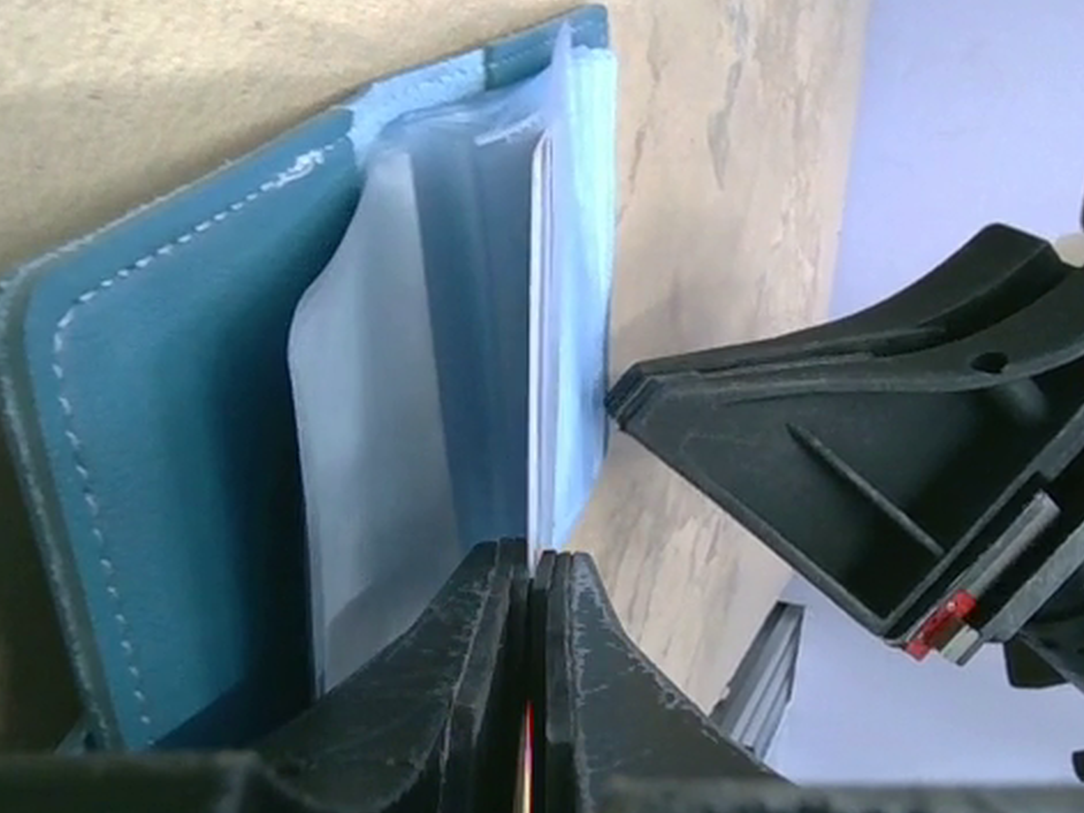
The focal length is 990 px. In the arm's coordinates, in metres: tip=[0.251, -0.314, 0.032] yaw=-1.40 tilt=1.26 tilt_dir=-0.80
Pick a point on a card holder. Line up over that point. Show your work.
Card holder: at (134, 325)
Spot straight below the gripper: (388, 541)
Offset right in the picture ~ -0.054 m
Offset up in the picture ~ 0.045 m
Picture right, in the arm's axes = (cos(yaw), sin(yaw)) = (cos(-1.40), sin(-1.40)) = (0.170, -0.985)
Picture up, in the arm's axes = (-sin(yaw), cos(yaw)) = (0.985, 0.170)
Move = offset right * picture right + offset up * picture up = -0.054 * (0.170, -0.985) + 0.045 * (0.985, 0.170) = (0.035, 0.061) m
Target = tip + move = (0.251, -0.314) + (0.035, 0.061) = (0.286, -0.253) m
Distance to move = sqrt(0.035**2 + 0.061**2) = 0.070 m
Lined up already (within 0.02 m)? 0.070 >= 0.02, so no
